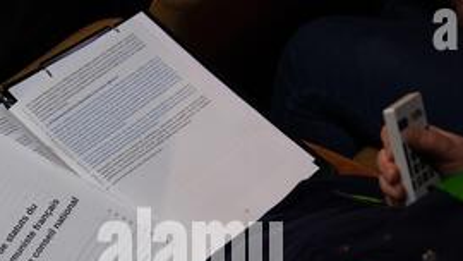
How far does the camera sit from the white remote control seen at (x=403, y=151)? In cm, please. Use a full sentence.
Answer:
Along the camera's viewing axis, the white remote control seen at (x=403, y=151) is 104.5 centimeters out.
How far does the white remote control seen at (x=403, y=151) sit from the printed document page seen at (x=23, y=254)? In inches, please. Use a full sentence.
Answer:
Measured in 3D, the distance from the printed document page seen at (x=23, y=254) to the white remote control seen at (x=403, y=151) is 14.8 inches.
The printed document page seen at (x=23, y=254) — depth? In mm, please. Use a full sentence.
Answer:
From the lens, the printed document page seen at (x=23, y=254) is about 1082 millimeters away.
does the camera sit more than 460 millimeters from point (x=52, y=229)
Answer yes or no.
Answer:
yes
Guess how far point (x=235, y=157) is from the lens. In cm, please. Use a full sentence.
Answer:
Point (x=235, y=157) appears at a camera distance of 114.8 centimeters.
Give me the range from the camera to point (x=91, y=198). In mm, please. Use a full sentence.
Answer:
The estimated depth of point (x=91, y=198) from the camera is 1104 millimeters.
